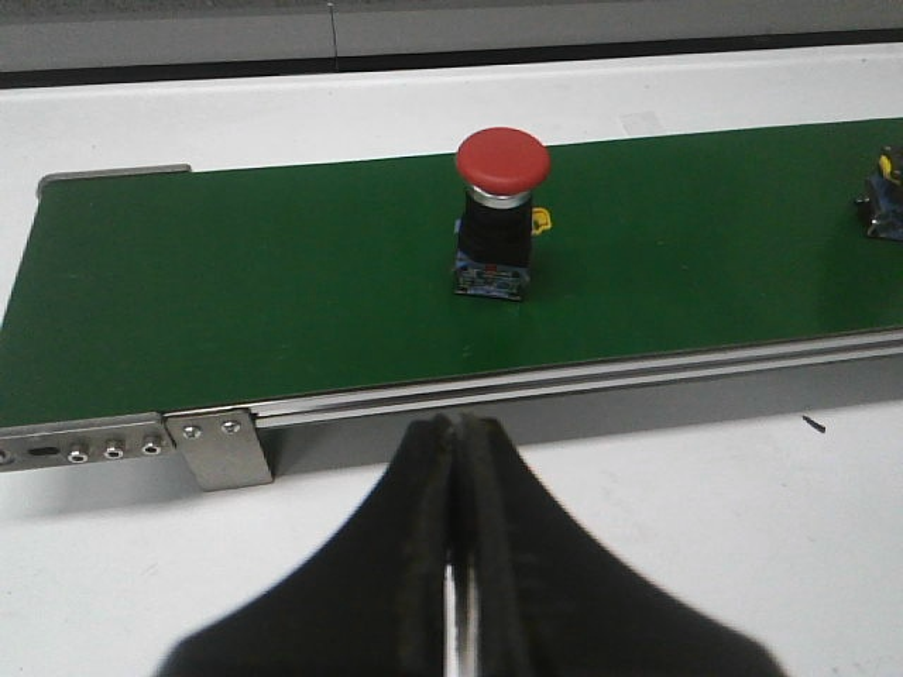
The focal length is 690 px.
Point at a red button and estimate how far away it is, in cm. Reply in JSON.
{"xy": [500, 161], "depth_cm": 28.8}
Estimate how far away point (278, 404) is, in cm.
29.6
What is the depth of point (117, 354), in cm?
30.6
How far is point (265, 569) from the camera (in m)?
0.32
